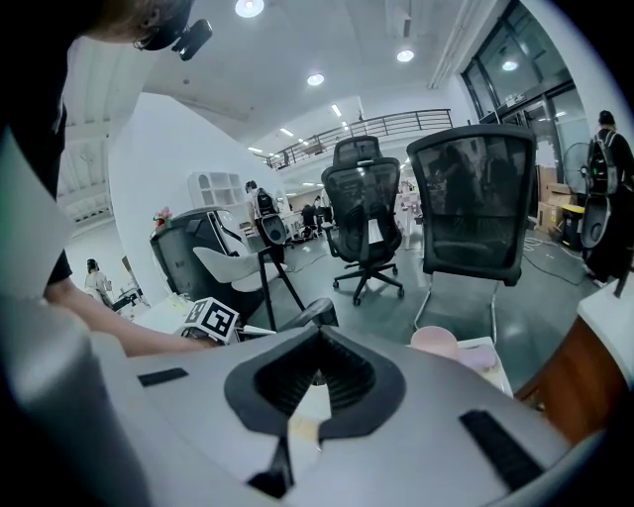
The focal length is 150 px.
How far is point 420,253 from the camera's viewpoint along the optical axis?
1684 millimetres

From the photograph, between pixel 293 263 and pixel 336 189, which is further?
pixel 293 263

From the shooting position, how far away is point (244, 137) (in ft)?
16.730

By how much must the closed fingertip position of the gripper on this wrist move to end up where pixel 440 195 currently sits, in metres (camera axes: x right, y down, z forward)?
(0.501, -0.293, 0.385)

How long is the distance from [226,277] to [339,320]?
2.745 ft

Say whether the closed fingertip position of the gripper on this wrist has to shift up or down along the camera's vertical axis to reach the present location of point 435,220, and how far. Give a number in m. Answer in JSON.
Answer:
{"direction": "up", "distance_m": 0.207}

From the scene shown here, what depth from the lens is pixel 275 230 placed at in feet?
6.488

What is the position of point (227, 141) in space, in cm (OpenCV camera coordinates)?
(-206.1, -251.1, 252.3)

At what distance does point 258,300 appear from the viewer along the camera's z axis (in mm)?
1466

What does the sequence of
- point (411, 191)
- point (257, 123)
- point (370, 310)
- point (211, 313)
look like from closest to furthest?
point (211, 313) → point (370, 310) → point (411, 191) → point (257, 123)

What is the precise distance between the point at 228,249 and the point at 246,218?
1829 millimetres

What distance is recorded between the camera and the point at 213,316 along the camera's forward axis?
0.753 feet

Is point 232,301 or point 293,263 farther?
point 293,263

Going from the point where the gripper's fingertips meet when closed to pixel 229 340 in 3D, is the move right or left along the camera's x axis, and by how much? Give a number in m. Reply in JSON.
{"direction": "left", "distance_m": 0.161}

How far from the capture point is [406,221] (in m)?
1.797

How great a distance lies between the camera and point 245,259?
0.812 meters

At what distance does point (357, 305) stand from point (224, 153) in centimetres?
364.6

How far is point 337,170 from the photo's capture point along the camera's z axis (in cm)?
81.7

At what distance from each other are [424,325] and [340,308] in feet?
2.077

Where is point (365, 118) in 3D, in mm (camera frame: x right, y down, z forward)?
(1757, -5314, 4502)

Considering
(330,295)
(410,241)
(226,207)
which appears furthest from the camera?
(226,207)

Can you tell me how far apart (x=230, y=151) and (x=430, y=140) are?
3.737 meters

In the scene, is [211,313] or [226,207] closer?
[211,313]

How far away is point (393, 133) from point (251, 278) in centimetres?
624.6

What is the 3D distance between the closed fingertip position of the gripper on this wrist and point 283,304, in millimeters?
1426

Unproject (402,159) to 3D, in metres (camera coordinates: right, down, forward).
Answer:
(2.989, -3.409, 4.466)

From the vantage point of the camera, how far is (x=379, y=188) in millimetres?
884
